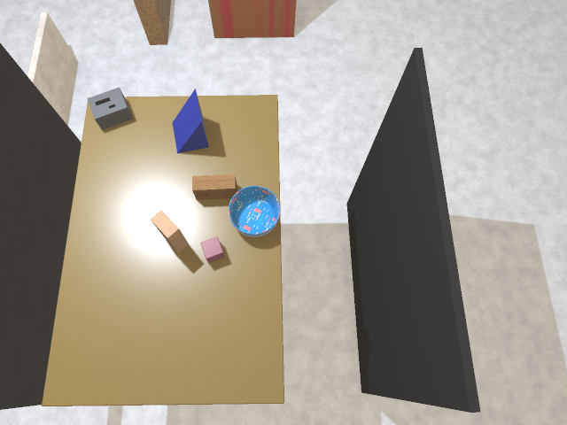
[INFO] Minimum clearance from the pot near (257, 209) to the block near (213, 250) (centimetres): 4.7 centimeters
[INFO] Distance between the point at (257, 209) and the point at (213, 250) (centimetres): 16.5 centimeters
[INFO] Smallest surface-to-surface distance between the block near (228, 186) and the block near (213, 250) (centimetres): 11.6 centimeters
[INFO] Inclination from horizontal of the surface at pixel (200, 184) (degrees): 0 degrees
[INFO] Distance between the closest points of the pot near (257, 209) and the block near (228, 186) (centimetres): 0.8 centimeters
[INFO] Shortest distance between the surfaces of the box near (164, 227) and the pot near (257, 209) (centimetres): 11.8 centimeters
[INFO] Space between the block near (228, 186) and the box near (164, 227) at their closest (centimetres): 9.3 centimeters
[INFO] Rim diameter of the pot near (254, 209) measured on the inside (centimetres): 12.4 centimeters
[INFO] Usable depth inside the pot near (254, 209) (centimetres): 5.3 centimeters
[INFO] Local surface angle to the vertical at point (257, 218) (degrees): 90 degrees
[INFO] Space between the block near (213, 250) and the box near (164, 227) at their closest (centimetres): 3.8 centimeters
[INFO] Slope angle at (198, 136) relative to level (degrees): 90 degrees
